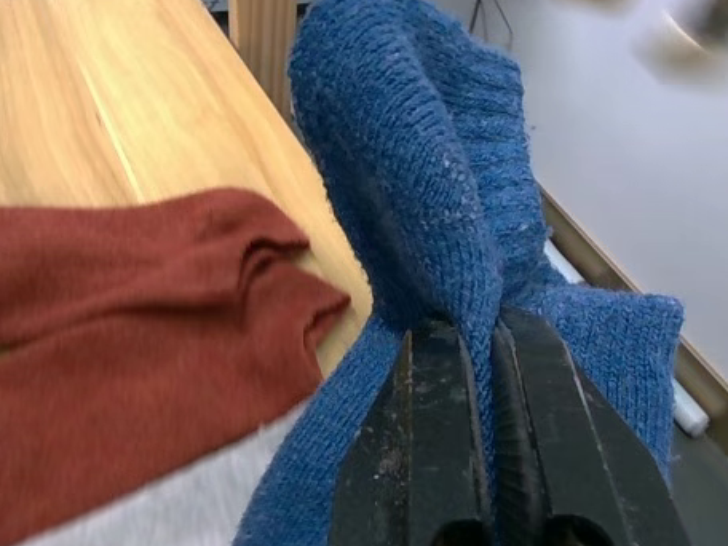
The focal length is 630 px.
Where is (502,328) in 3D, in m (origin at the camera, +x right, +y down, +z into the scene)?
(0.019, 0.008, 0.085)

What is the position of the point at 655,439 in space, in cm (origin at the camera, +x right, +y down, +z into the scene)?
(4.8, 2.8, 9.9)

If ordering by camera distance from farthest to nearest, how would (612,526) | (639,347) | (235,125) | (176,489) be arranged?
(235,125), (176,489), (639,347), (612,526)

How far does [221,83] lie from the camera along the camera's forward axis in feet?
1.329

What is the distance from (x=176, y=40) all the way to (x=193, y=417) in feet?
0.930

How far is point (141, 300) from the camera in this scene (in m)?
0.279

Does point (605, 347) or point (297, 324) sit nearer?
point (605, 347)

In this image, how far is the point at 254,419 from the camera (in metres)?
0.255

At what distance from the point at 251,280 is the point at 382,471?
9.51 inches

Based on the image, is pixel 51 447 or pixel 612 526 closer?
pixel 612 526

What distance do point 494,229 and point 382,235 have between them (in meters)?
0.022

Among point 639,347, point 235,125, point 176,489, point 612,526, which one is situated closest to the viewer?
point 612,526

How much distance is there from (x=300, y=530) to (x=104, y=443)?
0.569ft

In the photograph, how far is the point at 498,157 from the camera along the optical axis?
11.5cm

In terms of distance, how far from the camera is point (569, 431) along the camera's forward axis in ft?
0.216

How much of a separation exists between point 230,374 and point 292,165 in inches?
5.83

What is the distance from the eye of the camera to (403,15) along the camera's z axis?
0.332 ft

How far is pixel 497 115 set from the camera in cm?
11.8

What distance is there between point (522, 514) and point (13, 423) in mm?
233

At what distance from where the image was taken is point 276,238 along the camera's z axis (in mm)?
320

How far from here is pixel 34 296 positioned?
28.0 centimetres

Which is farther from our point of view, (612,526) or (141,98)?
(141,98)

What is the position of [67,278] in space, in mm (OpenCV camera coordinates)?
(-132, 2, 290)
